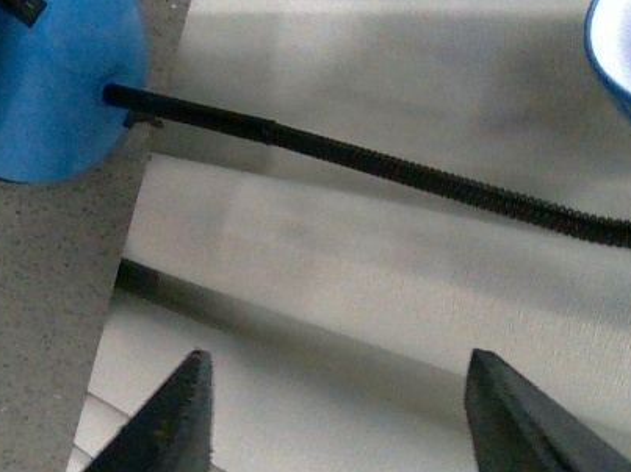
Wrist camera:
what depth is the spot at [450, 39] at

around 30.8 centimetres

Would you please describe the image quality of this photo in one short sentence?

The image is somewhat soft and grainy, with little fine detail.

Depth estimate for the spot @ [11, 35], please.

around 27.9 centimetres

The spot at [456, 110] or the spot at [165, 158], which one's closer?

the spot at [456, 110]

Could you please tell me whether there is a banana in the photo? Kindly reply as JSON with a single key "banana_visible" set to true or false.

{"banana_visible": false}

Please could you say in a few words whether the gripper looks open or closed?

It looks open.

